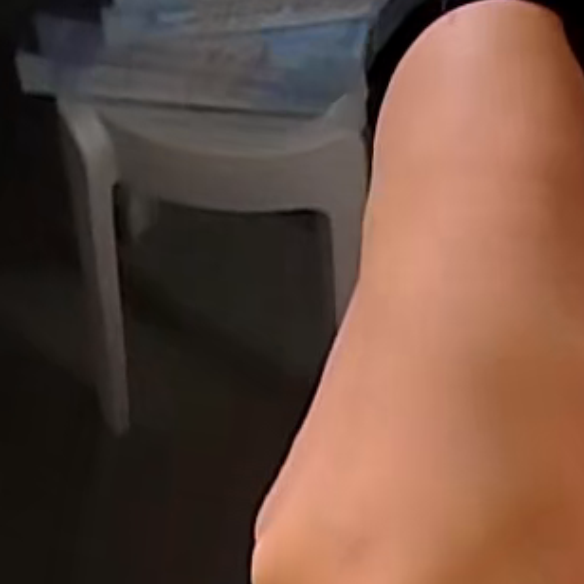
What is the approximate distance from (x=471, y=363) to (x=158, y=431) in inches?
38.96

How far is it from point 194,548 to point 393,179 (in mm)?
970

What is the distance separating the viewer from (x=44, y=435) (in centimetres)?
110.8

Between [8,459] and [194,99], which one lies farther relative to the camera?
[8,459]

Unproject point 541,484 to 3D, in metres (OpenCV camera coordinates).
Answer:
(0.039, 0.030, 0.179)

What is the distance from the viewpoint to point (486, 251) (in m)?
0.196

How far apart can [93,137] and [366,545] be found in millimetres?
672

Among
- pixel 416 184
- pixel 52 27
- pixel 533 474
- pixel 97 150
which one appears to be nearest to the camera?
pixel 533 474

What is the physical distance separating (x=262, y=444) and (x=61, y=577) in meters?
0.246

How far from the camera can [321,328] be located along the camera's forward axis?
1212 millimetres

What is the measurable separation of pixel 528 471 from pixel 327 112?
24.38 inches

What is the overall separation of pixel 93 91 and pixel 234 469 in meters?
0.502

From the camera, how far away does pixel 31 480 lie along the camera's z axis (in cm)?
109.6

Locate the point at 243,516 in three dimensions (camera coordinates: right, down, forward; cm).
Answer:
(-5.2, 23.2, 114.4)

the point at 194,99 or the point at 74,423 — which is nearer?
the point at 194,99

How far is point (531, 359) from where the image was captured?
0.612ft

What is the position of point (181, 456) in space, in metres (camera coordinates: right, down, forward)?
(-0.119, 0.173, 1.151)

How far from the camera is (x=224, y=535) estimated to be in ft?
3.731

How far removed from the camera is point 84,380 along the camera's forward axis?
43.84 inches

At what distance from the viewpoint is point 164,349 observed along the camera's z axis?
1.165m

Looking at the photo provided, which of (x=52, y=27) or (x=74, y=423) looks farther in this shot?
(x=74, y=423)

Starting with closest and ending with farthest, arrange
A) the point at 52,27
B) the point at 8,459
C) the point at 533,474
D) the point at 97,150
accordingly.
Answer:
the point at 533,474, the point at 52,27, the point at 97,150, the point at 8,459

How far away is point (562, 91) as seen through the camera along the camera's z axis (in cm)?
21.2
